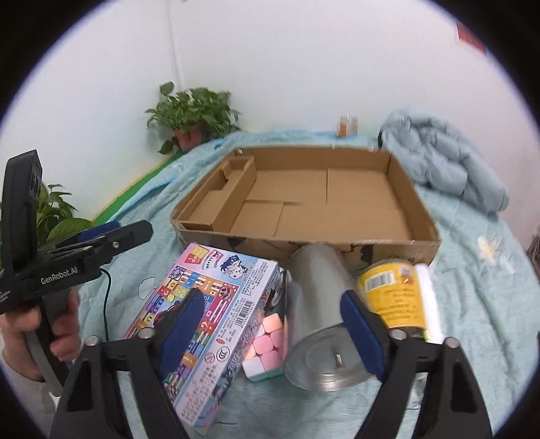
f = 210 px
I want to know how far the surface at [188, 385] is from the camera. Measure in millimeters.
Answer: approximately 123 mm
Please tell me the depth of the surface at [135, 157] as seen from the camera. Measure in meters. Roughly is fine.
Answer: approximately 0.77 m
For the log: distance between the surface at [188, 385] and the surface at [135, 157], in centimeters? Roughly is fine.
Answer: approximately 99 cm
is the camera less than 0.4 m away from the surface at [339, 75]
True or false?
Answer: false
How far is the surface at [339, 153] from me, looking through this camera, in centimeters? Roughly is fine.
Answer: approximately 52 cm
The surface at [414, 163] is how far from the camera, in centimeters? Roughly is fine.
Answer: approximately 46 cm
